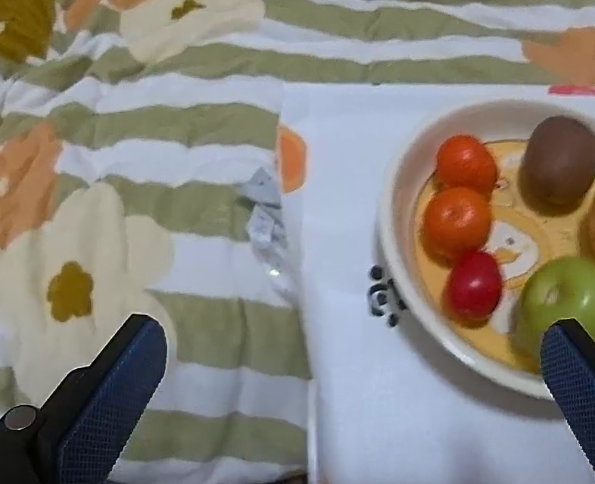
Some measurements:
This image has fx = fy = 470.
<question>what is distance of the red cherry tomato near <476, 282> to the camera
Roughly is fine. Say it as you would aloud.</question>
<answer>twenty-one centimetres</answer>
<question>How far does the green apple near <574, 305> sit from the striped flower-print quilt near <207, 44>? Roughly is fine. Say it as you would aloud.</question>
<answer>sixty-five centimetres</answer>
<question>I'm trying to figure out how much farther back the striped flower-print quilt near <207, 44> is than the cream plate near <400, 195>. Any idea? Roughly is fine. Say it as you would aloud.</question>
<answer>forty-three centimetres</answer>
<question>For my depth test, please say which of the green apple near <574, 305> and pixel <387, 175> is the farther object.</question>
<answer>pixel <387, 175></answer>
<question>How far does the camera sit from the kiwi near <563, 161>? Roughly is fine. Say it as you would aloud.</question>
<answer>twenty-three centimetres</answer>
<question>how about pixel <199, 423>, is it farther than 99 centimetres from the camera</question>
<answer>no</answer>
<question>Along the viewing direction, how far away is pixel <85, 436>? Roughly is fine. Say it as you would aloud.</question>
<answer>eight centimetres</answer>
